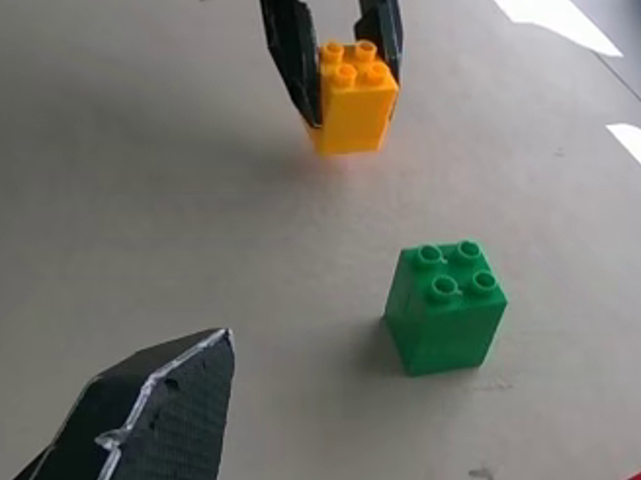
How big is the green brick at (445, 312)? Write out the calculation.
True size ≈ 4.4 cm
Edge pixels: (436, 245), (453, 367)
Size in the image = √((453 − 436)² + (367 − 245)²) = 123 px
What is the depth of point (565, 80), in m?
0.427
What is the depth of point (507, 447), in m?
0.258
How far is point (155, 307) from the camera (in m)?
0.270
